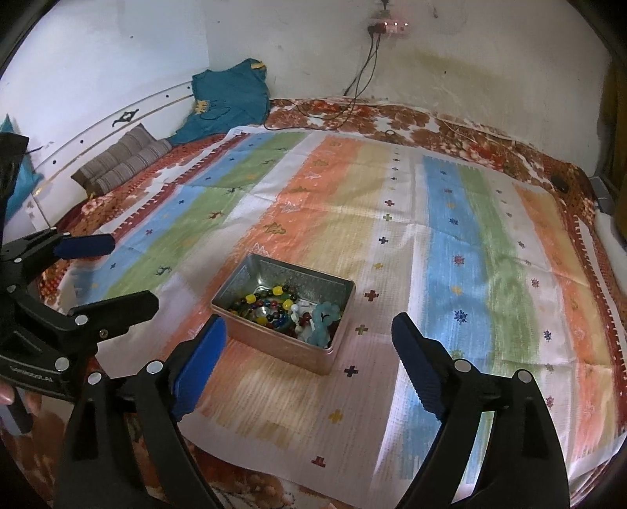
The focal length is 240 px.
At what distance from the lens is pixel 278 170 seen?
570 millimetres

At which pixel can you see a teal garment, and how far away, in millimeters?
(229, 100), 862 millimeters

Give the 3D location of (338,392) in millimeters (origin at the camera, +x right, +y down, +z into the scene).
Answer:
(27, 146, 227)

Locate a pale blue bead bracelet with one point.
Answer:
(323, 321)

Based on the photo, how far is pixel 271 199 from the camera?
487 millimetres

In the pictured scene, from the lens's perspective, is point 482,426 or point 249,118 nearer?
point 482,426

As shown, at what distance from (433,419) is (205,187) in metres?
0.63

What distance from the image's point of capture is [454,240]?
38.7 centimetres

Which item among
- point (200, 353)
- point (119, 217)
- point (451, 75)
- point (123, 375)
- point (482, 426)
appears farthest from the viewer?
point (451, 75)

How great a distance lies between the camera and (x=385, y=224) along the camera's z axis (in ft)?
1.37

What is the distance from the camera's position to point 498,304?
0.29 metres

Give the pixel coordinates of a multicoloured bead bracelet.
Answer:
[267, 304]

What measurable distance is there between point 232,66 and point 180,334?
4.372 feet

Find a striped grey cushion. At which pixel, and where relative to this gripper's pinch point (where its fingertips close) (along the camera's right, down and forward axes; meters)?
(122, 165), offset (-0.682, -0.361, 0.483)

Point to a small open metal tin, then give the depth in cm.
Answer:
[225,286], 26.3 cm

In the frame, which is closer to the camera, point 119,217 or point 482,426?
point 482,426

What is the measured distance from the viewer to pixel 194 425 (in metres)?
0.18

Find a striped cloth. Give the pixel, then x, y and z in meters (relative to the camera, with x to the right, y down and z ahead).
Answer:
[443, 219], at (0.262, -0.072, 0.430)

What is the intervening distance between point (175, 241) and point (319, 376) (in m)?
0.35

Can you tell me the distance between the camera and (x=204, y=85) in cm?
91.0

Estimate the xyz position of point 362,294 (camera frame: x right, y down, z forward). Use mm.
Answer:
(68, 53, 326)

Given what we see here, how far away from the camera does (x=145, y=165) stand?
0.67 m

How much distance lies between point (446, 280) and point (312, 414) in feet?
0.89
